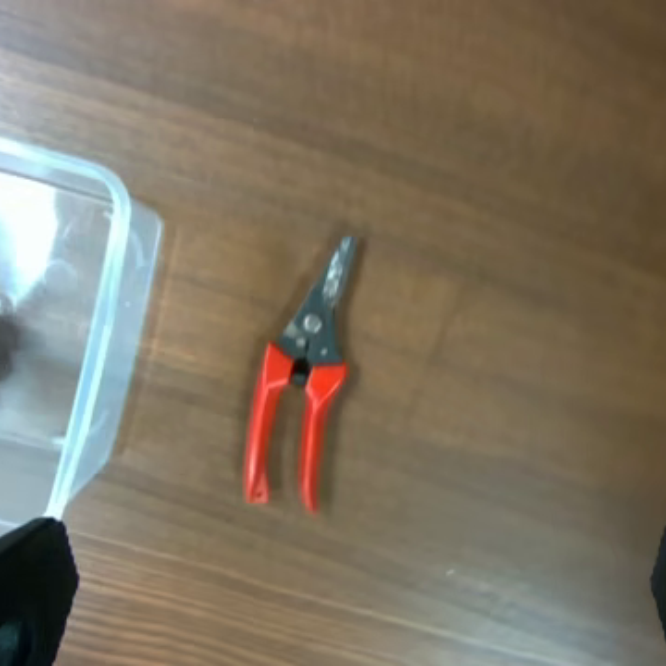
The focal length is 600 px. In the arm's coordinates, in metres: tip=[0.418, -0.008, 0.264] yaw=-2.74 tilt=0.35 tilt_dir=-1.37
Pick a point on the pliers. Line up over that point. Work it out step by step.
Pliers: at (304, 361)
Where the gripper would land: (336, 350)
Gap right in the picture: about -0.019 m
Gap up in the picture: about -0.007 m
Picture right, in the arm's axes = (cos(yaw), sin(yaw)) = (cos(-2.74), sin(-2.74)) = (-0.920, -0.391)
Picture up, in the arm's axes = (-sin(yaw), cos(yaw)) = (0.391, -0.920)
Move = gap right * picture right + gap up * picture up = -0.019 * (-0.920, -0.391) + (-0.007) * (0.391, -0.920) = (0.015, 0.014) m
Goal = tip + move = (0.418, -0.008) + (0.015, 0.014) = (0.433, 0.006) m
Length of the move = sqrt(0.015^2 + 0.014^2) = 0.021 m
Lined up to begin with (within 0.02 m)? 0.021 >= 0.02, so no
